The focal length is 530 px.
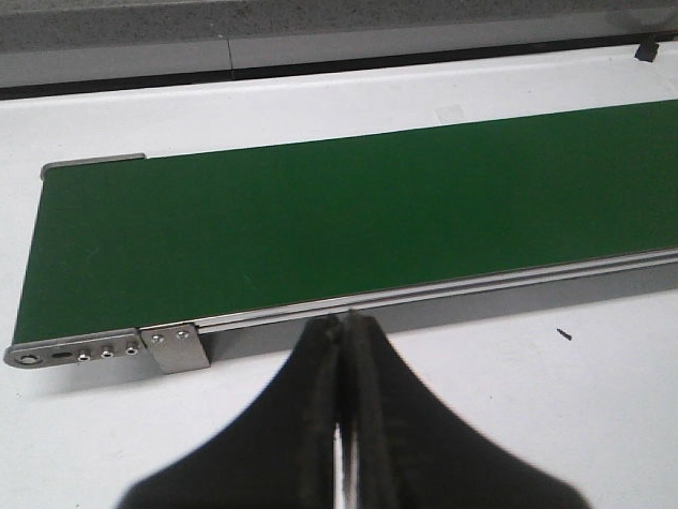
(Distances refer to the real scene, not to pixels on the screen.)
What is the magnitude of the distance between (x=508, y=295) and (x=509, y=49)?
338 millimetres

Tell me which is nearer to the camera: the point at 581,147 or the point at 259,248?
the point at 259,248

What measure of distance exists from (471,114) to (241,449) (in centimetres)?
55.6

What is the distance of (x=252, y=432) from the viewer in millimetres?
71

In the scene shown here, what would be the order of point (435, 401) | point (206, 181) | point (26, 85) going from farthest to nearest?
point (26, 85) → point (206, 181) → point (435, 401)

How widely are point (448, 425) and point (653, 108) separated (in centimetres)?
51.3

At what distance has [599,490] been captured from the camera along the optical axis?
0.364 m

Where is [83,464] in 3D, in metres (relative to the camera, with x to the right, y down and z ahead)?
(-0.170, 0.139, 0.361)

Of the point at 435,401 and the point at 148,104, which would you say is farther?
the point at 148,104

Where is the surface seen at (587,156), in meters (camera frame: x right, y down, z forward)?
(0.207, -0.081, 0.440)

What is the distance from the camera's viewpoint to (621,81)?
0.605 meters

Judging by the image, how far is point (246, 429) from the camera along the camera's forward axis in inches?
2.83

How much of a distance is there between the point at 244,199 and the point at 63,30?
10.72 inches

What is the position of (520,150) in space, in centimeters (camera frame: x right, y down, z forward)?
(15.1, -8.7, 44.0)

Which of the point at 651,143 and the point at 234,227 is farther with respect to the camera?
the point at 651,143

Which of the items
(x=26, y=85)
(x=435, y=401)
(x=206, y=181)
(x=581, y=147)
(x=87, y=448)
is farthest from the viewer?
(x=26, y=85)

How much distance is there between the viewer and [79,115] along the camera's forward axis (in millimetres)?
543

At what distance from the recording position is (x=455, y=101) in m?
0.580

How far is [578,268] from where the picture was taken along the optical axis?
14.91 inches

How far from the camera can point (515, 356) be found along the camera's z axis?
415mm

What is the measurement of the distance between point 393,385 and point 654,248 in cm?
37.7

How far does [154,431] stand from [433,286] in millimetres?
218

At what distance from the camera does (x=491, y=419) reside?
38.7cm
